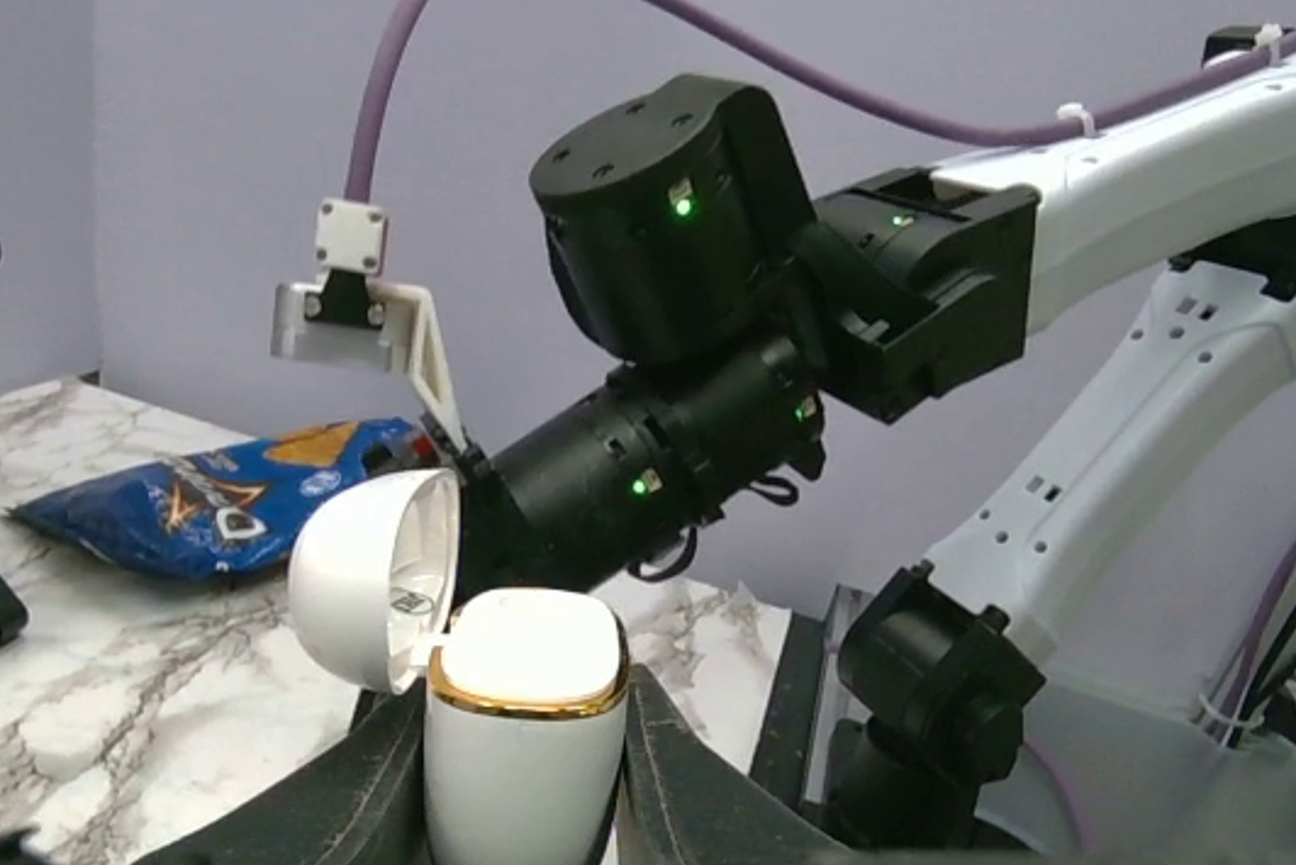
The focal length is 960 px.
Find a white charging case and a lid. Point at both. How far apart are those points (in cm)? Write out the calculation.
White charging case: at (527, 673), depth ≈ 10.0 cm
Lid: at (376, 556), depth ≈ 10.5 cm
Offset in the image plane ≈ 2.1 cm
Depth offset = 10.5 − 10.0 = 0.5 cm
Straight-line distance = √(offset in the image plane² + depth offset²) = √(2.1² + 0.5²) = 2.2 cm
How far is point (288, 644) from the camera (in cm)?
58.7
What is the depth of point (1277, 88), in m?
0.350
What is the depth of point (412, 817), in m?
0.102
